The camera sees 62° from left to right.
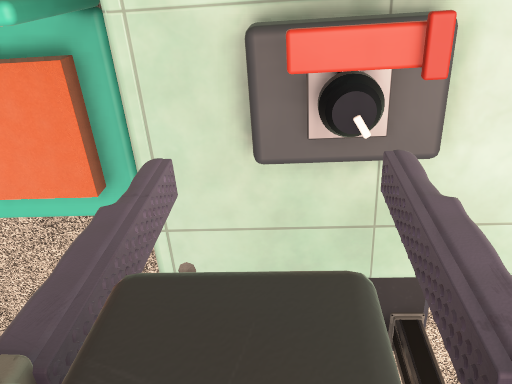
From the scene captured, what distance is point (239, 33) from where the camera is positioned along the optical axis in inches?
19.34

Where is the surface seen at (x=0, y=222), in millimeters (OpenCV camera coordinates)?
(-941, 112, 1571)

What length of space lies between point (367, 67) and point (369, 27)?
0.031 meters

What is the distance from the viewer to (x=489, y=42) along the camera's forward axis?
47.9cm

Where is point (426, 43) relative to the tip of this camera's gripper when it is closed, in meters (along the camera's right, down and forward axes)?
(0.126, -0.110, 0.167)

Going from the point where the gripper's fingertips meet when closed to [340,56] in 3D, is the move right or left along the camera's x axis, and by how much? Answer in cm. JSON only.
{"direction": "right", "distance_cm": 6.1}

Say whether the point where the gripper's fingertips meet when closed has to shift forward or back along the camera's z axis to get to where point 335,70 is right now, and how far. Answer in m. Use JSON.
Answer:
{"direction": "forward", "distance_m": 0.189}

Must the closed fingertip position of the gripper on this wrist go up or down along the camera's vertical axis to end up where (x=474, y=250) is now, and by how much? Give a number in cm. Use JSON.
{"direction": "down", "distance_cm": 2.1}

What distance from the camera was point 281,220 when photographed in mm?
607

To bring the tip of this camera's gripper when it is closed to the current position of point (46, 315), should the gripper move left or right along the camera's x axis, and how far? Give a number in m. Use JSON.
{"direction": "left", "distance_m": 0.053}

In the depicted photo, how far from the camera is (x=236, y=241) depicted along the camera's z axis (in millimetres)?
629

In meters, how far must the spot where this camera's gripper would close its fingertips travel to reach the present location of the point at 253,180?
0.412

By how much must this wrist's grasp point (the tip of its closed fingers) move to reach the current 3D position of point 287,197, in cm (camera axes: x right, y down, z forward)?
(3.5, 1.5, 42.1)

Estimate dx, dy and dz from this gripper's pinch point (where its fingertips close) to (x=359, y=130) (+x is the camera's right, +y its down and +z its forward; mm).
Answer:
(96, -55, 261)

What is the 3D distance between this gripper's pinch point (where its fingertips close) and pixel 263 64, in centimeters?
31.6

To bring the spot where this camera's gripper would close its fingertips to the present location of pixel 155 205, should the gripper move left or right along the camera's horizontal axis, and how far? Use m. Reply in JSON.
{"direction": "left", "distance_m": 0.042}

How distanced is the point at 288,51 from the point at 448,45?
12.5 centimetres

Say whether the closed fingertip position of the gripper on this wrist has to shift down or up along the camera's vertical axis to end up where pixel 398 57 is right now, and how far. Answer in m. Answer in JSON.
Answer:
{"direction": "up", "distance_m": 0.103}

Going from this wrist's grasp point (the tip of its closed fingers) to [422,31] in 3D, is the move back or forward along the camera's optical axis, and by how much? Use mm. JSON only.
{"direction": "forward", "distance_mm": 170}

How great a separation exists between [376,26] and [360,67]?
0.033 meters
